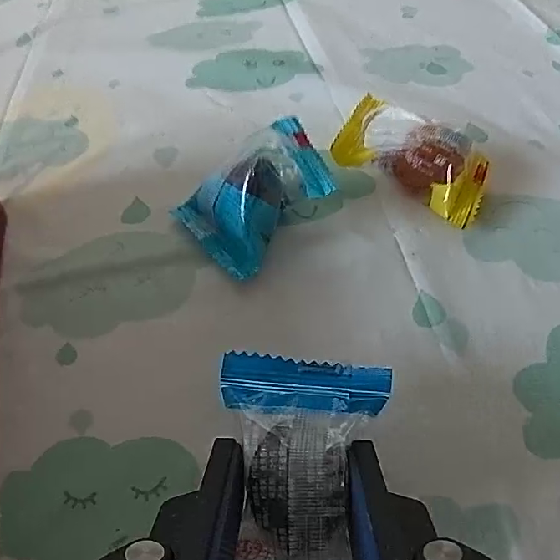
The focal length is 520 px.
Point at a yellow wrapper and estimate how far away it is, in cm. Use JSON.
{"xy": [430, 158], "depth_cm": 17.6}
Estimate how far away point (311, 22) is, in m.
0.271
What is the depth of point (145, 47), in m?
0.260
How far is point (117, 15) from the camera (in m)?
0.288
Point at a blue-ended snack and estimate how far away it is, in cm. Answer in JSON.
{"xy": [236, 211], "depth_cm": 16.2}
